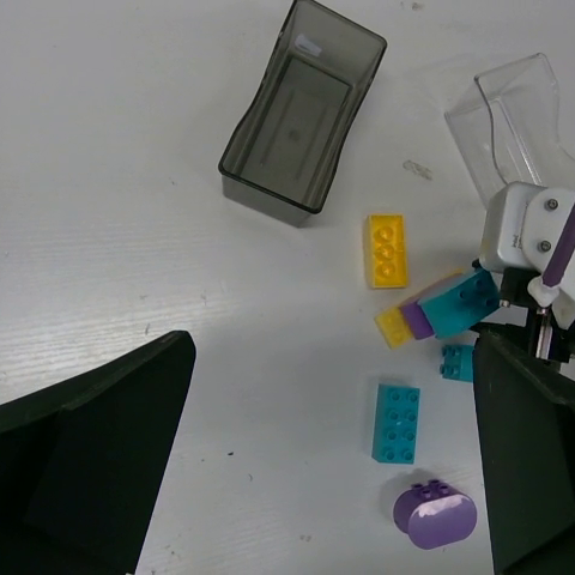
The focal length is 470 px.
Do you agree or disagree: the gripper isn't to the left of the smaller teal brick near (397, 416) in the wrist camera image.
Disagree
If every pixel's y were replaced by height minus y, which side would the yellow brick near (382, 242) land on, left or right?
Right
